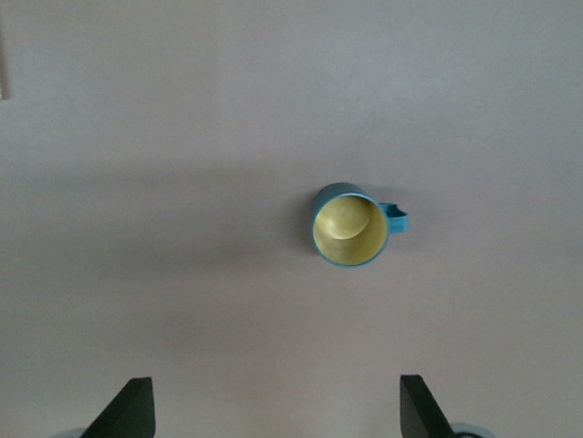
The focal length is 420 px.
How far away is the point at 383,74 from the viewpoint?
1.615 feet

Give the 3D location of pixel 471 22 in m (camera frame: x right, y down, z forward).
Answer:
(0.207, -0.226, 0.476)

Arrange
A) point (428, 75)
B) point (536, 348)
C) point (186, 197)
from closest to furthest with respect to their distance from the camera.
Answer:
point (428, 75), point (186, 197), point (536, 348)

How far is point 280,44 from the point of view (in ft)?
1.60

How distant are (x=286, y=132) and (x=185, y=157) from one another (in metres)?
0.13

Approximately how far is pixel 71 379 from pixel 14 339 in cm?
9.5

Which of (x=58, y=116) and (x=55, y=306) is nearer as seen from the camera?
(x=58, y=116)

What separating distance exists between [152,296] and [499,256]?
46.5 cm

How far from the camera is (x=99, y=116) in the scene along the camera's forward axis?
51.3cm

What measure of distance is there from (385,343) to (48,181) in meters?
0.49

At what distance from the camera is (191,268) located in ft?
1.82

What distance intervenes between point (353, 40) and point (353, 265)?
0.26m

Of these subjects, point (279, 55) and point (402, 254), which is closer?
point (279, 55)

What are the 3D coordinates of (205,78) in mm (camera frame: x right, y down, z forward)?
(-101, -165, 500)

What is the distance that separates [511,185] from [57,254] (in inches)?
23.36

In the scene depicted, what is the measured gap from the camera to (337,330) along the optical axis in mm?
570

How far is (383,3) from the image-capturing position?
47.5 centimetres

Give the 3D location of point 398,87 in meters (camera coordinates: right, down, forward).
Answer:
(0.128, -0.156, 0.495)

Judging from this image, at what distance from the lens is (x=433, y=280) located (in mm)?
550

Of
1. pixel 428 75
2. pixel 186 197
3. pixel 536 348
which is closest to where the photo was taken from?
pixel 428 75

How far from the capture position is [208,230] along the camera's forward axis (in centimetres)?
54.2

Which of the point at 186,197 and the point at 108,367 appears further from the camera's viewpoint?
the point at 108,367

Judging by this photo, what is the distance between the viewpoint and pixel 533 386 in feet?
1.91
